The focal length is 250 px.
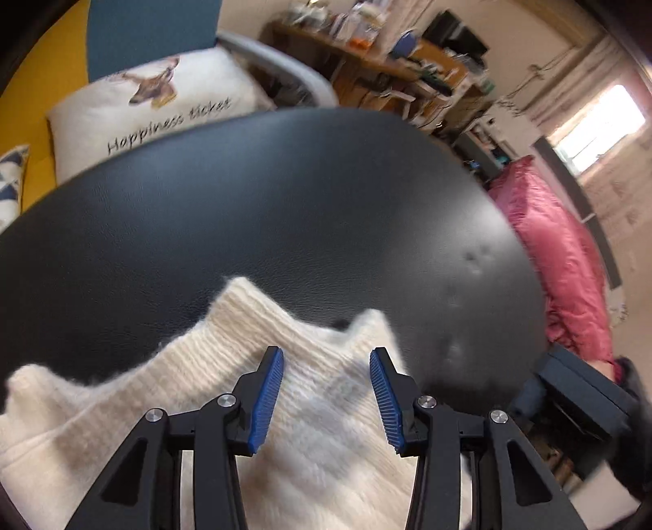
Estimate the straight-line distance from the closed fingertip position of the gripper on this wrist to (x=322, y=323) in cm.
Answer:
3.6

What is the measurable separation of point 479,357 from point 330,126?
32.8 cm

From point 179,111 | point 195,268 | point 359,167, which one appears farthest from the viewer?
point 179,111

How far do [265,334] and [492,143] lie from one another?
106.42 inches

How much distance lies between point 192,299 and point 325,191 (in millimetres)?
152

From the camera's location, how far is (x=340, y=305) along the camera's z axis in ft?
0.581

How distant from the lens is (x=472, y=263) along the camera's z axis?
0.899ft

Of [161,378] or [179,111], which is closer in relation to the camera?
[161,378]

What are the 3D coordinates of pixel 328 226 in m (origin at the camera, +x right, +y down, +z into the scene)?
(0.003, -0.049, 0.205)

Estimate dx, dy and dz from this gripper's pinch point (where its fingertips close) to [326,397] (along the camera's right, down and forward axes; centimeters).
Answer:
(0.1, 2.4, -0.8)

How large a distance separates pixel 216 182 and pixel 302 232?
0.280 feet

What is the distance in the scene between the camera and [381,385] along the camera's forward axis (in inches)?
3.87

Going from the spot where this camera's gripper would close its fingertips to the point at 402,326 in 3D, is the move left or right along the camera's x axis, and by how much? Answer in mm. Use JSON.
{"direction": "right", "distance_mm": 62}

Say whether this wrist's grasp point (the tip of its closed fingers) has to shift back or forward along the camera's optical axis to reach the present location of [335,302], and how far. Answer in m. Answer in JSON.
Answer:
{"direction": "forward", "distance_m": 0.046}

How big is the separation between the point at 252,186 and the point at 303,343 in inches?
5.48

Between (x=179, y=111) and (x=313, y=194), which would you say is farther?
(x=179, y=111)

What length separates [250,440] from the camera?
6.2 centimetres

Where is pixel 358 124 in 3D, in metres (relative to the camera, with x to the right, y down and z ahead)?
(0.049, -0.240, 0.319)

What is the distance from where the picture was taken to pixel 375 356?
112 mm

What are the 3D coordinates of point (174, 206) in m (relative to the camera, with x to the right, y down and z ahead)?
(-0.114, -0.059, 0.158)

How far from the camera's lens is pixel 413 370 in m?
0.177

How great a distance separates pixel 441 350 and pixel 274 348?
0.504ft

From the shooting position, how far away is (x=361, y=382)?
13.0 centimetres

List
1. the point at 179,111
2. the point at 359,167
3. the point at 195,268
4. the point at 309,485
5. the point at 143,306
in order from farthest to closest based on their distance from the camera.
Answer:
the point at 179,111
the point at 359,167
the point at 195,268
the point at 143,306
the point at 309,485

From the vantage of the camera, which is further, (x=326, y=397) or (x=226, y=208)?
(x=226, y=208)

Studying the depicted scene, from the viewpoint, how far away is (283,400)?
11.7cm

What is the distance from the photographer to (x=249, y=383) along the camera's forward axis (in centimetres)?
8.7
